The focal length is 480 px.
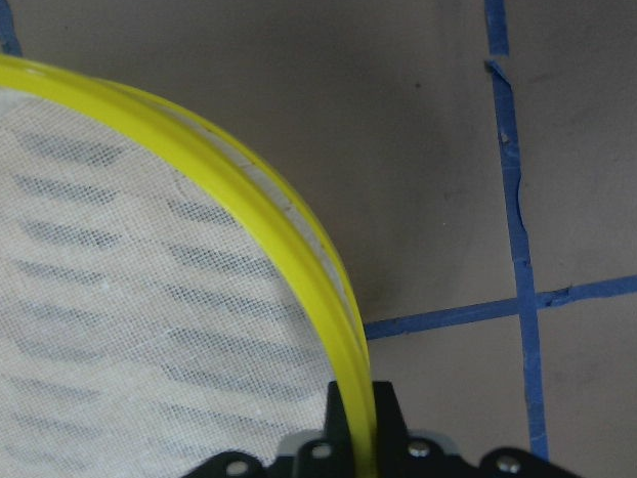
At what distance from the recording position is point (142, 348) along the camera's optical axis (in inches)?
6.28

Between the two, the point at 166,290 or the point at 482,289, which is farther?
the point at 482,289

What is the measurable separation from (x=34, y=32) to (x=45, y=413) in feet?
0.60

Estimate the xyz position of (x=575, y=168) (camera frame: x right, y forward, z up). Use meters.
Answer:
(0.136, 0.252, 0.038)

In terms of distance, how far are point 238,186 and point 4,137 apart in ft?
0.26

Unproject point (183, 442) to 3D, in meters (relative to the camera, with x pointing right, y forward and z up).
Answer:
(-0.047, 0.167, -0.071)

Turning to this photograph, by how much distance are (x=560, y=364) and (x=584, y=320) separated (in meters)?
0.03

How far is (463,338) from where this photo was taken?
10.56 inches

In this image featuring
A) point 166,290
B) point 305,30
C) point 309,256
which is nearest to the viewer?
point 309,256

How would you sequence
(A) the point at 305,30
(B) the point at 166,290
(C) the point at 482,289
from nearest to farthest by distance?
(B) the point at 166,290
(A) the point at 305,30
(C) the point at 482,289

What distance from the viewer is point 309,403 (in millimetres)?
156

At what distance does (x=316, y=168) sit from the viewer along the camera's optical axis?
0.821 feet

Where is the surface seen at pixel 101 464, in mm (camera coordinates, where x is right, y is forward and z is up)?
(-78, 171, -81)

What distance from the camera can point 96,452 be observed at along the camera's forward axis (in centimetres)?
17.1

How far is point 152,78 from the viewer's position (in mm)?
242

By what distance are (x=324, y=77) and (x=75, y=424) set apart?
188 millimetres

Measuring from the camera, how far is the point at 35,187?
14.7 cm

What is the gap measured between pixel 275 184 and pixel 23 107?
0.08m

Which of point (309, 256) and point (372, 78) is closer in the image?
point (309, 256)

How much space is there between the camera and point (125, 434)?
16.8 centimetres

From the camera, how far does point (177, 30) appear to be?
23.8 centimetres

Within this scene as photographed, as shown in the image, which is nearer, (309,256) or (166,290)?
(309,256)

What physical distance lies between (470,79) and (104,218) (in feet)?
0.62
